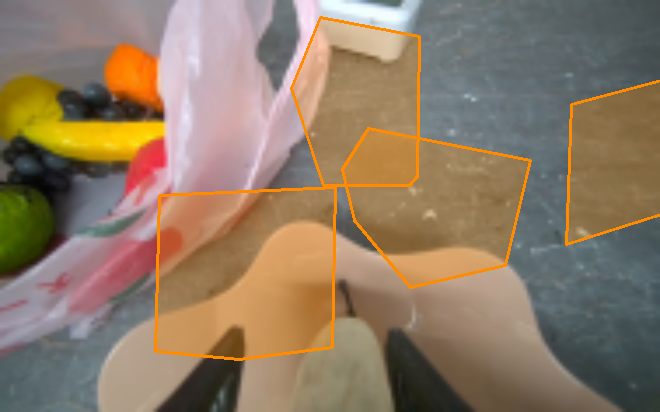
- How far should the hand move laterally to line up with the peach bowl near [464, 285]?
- right: 7.6 centimetres
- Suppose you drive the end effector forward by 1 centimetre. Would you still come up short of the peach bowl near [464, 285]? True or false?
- true
